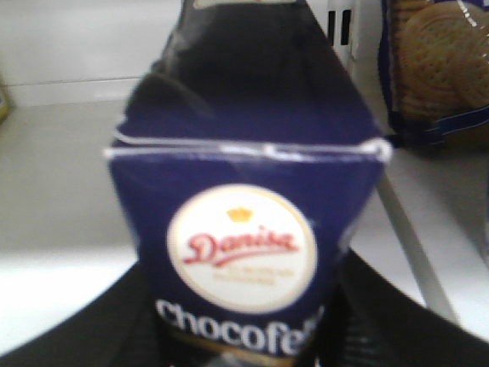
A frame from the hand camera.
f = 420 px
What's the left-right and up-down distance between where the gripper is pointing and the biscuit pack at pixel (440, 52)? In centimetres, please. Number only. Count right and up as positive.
(+10.5, +3.9)

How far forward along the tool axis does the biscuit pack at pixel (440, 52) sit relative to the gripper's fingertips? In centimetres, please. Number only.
12.6

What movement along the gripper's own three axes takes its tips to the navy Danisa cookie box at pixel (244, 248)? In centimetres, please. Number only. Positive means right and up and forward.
(-0.1, +3.5, -4.8)

